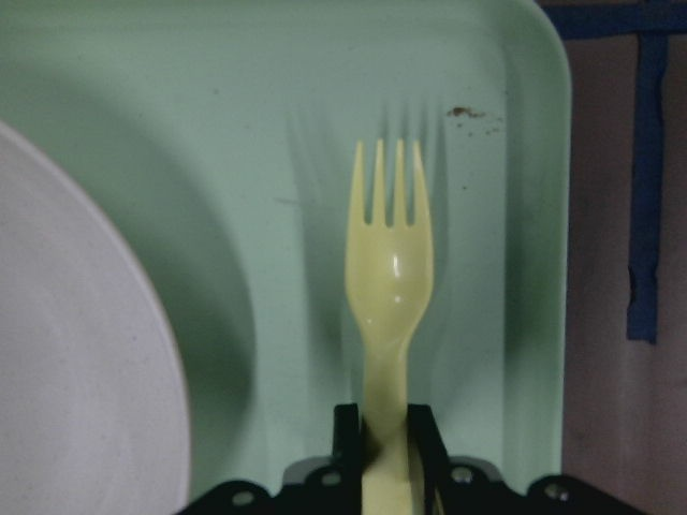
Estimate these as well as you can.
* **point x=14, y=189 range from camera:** 14 centimeters
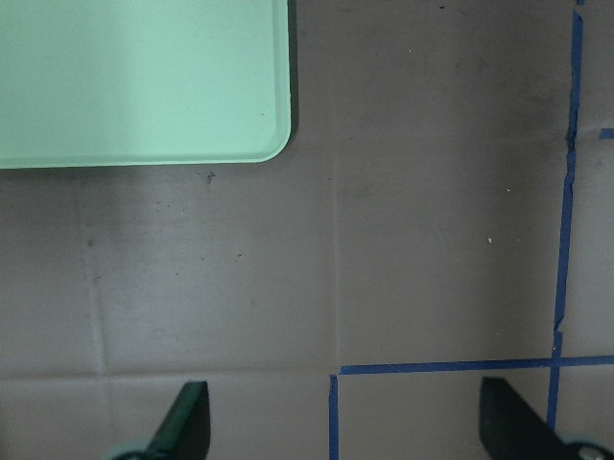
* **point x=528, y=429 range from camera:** 11 centimeters
